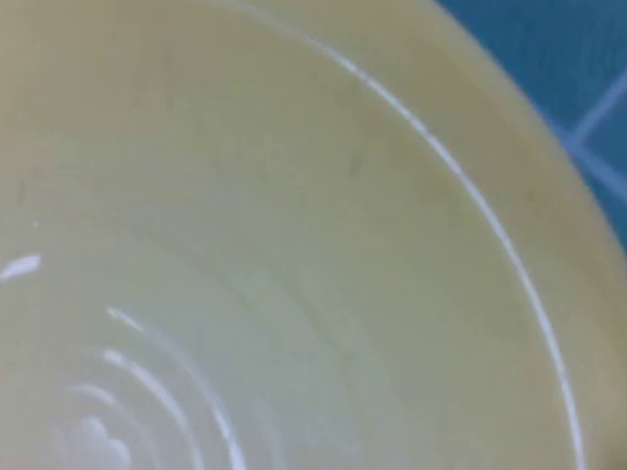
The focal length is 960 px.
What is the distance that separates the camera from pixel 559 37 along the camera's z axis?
8.38 inches

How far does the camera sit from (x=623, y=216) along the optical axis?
0.685ft

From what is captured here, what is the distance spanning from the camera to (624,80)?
0.210 metres

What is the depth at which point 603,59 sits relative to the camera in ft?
0.692

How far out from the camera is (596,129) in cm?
21.1

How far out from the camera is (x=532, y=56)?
213 millimetres

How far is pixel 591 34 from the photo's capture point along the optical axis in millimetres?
212

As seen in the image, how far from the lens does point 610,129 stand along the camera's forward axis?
210 millimetres

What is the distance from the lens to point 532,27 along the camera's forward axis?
0.214 m

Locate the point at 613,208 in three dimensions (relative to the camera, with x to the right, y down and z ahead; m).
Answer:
(0.064, -0.005, 0.209)
